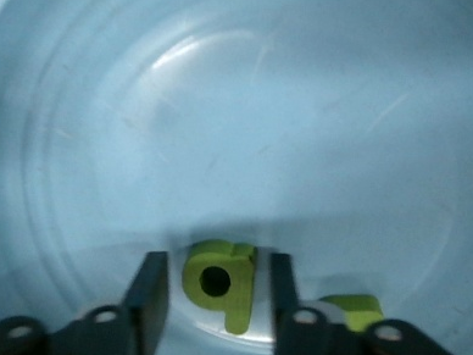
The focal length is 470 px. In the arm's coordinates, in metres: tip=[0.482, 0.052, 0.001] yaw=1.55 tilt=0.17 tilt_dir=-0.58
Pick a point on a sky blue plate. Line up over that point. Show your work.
Sky blue plate: pixel (72, 40)
Going straight down, the gripper lands at: (216, 297)
Gap right in the picture: about -0.042 m
Gap up in the picture: about 0.088 m
Picture right, in the arm's axes = (cos(yaw), sin(yaw)) = (cos(1.55), sin(1.55)) = (0.021, 1.000)
Picture up, in the arm's axes = (-sin(yaw), cos(yaw)) = (-1.000, 0.021)
Move = gap right * picture right + gap up * picture up = -0.042 * (0.021, 1.000) + 0.088 * (-1.000, 0.021) = (-0.089, -0.040) m
Target = tip + move = (0.482, 0.052) + (-0.089, -0.040) = (0.393, 0.012) m
Distance to move = sqrt((-0.089)^2 + (-0.040)^2) = 0.098 m
Lined up before the move (within 0.02 m)? 0.098 >= 0.02, so no
